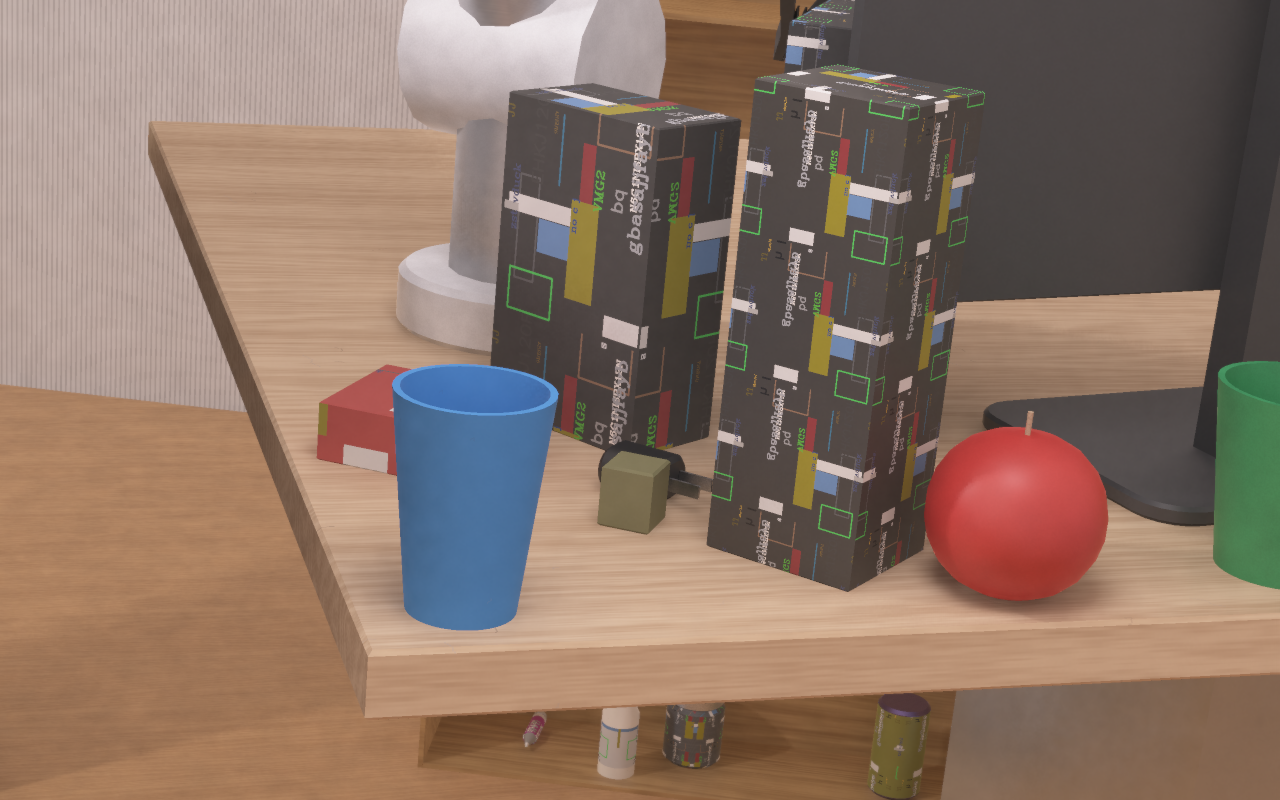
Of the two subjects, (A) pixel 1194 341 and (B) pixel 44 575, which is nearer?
(A) pixel 1194 341

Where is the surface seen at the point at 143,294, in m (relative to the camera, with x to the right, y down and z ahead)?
(-0.886, -0.188, 3.913)

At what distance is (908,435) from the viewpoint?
95.4cm

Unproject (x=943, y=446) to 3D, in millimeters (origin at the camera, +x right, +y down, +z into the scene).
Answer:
(159, 24, 1147)

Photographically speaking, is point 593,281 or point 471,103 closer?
point 593,281

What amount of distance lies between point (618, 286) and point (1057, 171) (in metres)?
0.219

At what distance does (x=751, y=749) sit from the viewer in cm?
283.9

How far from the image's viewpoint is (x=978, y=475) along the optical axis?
36.31 inches

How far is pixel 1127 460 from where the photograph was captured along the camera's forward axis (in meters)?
1.120

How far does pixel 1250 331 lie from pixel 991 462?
0.255 m

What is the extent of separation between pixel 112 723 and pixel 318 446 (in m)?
1.839

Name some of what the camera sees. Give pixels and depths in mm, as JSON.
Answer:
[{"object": "cup", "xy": [468, 488], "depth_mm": 844}, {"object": "box", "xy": [615, 259], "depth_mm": 1065}]

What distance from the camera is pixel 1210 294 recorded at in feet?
4.997

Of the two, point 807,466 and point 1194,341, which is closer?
point 807,466

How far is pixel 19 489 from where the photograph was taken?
11.485ft

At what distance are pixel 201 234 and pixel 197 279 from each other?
1.24 inches

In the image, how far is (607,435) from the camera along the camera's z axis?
3.572ft

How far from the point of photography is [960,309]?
1422mm
